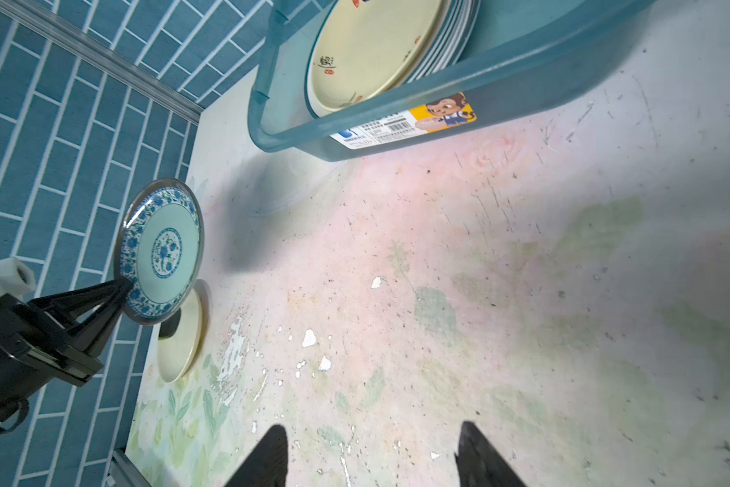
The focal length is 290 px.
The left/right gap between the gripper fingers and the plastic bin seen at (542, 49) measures 85 millimeters to the right.
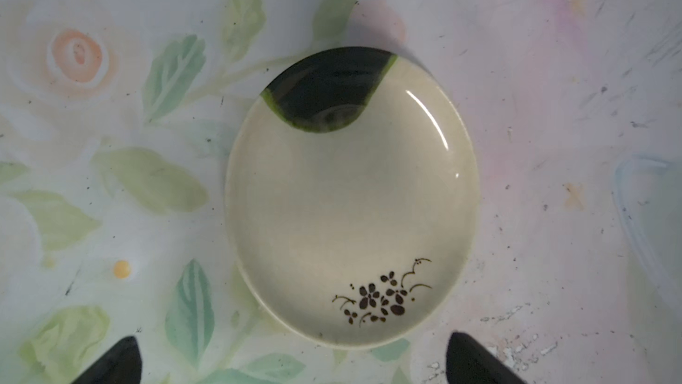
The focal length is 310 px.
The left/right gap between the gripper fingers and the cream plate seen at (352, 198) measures 34 millimeters to the right.
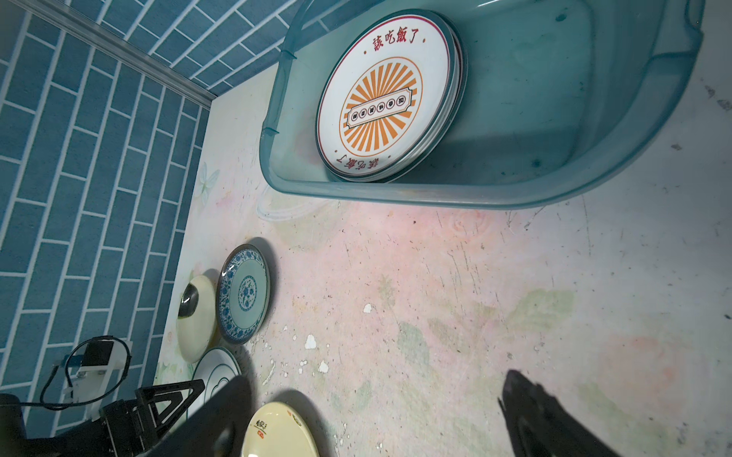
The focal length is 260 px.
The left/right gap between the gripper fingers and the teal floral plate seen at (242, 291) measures 218 millimeters to the left.
